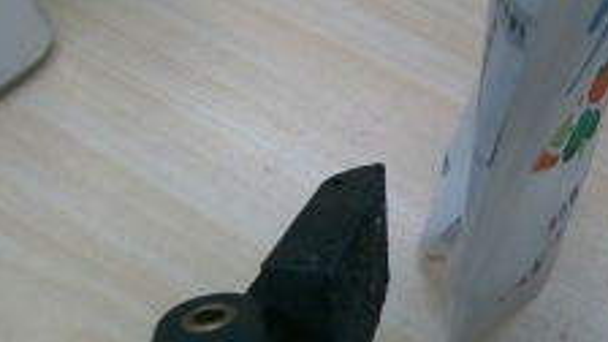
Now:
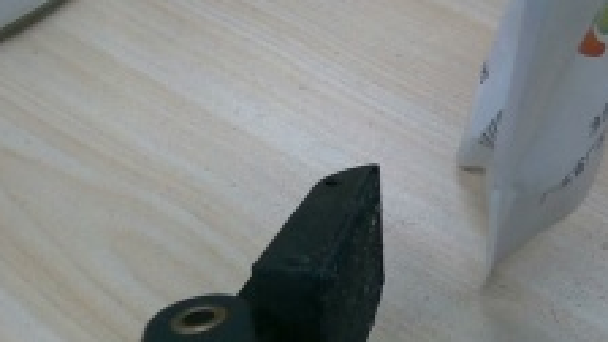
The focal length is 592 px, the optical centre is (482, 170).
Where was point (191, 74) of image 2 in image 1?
[155, 157]
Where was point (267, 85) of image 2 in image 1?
[232, 168]
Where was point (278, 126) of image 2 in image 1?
[242, 212]
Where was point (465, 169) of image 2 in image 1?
[428, 257]
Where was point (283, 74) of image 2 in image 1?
[248, 156]
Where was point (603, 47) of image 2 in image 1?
[557, 158]
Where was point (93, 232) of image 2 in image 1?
[52, 331]
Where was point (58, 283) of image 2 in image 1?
out of view
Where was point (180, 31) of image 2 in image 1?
[145, 109]
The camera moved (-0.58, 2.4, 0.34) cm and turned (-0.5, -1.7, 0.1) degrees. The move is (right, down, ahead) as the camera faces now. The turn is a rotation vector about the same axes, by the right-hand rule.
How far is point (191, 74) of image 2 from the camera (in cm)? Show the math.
Same point in image 1: (155, 157)
Lens distortion: small
Without the rotation = (155, 157) rotated by (0.5, 1.7, -0.1) degrees = (177, 153)
Disparity in y = 153 − 74 = 79 px
Pixels from centre = 153 − 170 = -17 px
Depth = (focal length × move down − pixels from centre × move ahead) / disparity = (592 × 2.4 − (-17) × 0.34) / 79 = (1420.8 − (-5.78)) / 79 = 1426.58 / 79 = 18.1 cm
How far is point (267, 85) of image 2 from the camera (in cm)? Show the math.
Same point in image 1: (232, 168)
Lens distortion: small
Without the rotation = (232, 168) rotated by (0.5, 1.7, -0.1) degrees = (252, 163)
Disparity in y = 163 − 85 = 78 px
Pixels from centre = 163 − 170 = -7 px
Depth = (focal length × move down − pixels from centre × move ahead) / disparity = (592 × 2.4 − (-7) × 0.34) / 78 = (1420.8 − (-2.38)) / 78 = 1423.18 / 78 = 18.2 cm
